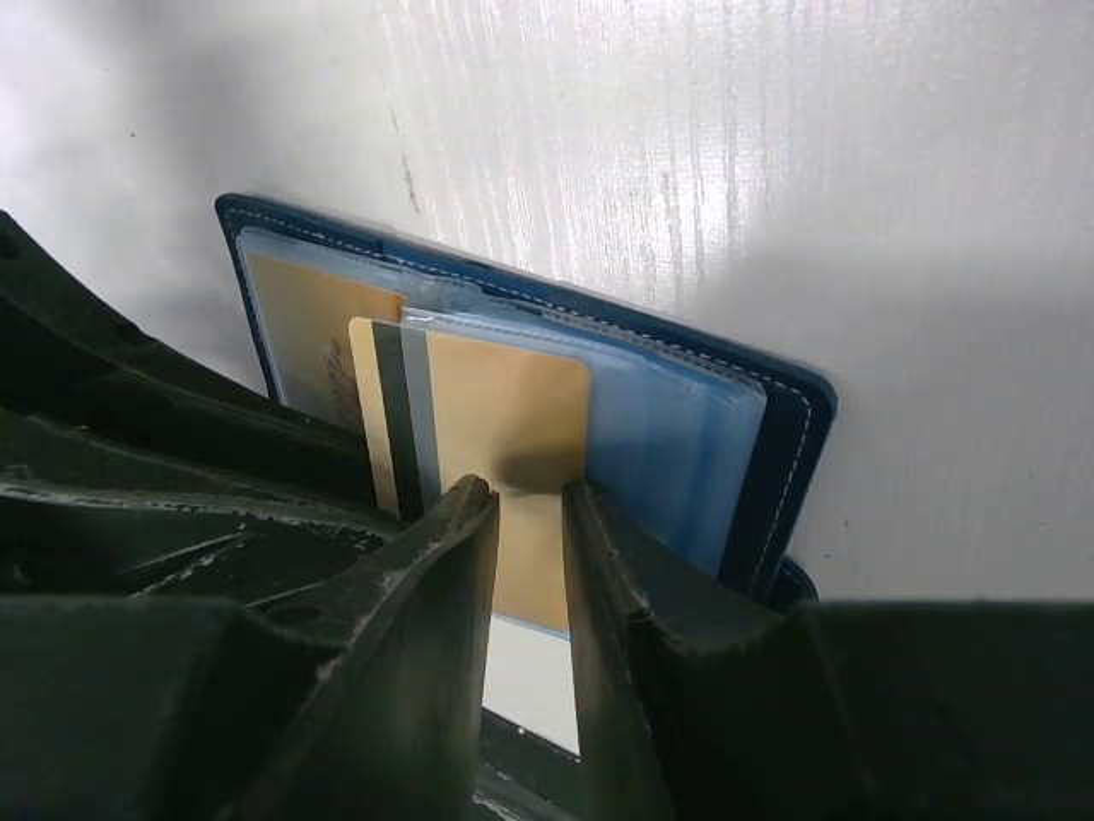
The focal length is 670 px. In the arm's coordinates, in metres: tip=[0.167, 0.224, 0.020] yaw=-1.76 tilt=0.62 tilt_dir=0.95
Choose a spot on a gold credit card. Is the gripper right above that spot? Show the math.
Gold credit card: pixel (453, 406)
Where the gripper would land: (540, 480)
Offset right in the image ≈ -0.020 m
Offset up in the image ≈ 0.014 m
Image right, in the arm's axes = (cos(yaw), sin(yaw)) = (cos(-1.76), sin(-1.76)) = (-0.188, -0.982)
Image up, in the arm's axes = (-sin(yaw), cos(yaw)) = (0.982, -0.188)
Move = offset right × image right + offset up × image up = -0.020 × (-0.188, -0.982) + 0.014 × (0.982, -0.188) = (0.018, 0.017) m
Target = tip + move = (0.167, 0.224) + (0.018, 0.017) = (0.185, 0.241) m
Length of the move = √(0.018² + 0.017²) = 0.025 m
Lined up (within 0.02 m)? 0.025 ≥ 0.02, so no
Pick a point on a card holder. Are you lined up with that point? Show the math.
Card holder: pixel (799, 409)
Where the gripper would land: (540, 480)
Offset right in the image ≈ 0.049 m
Offset up in the image ≈ 0.034 m
Image right, in the arm's axes = (cos(yaw), sin(yaw)) = (cos(-1.76), sin(-1.76)) = (-0.188, -0.982)
Image up, in the arm's axes = (-sin(yaw), cos(yaw)) = (0.982, -0.188)
Move = offset right × image right + offset up × image up = 0.049 × (-0.188, -0.982) + 0.034 × (0.982, -0.188) = (0.024, -0.055) m
Target = tip + move = (0.167, 0.224) + (0.024, -0.055) = (0.191, 0.169) m
Length of the move = √(0.024² + (-0.055)²) = 0.060 m
Lined up (within 0.02 m)? 0.060 ≥ 0.02, so no
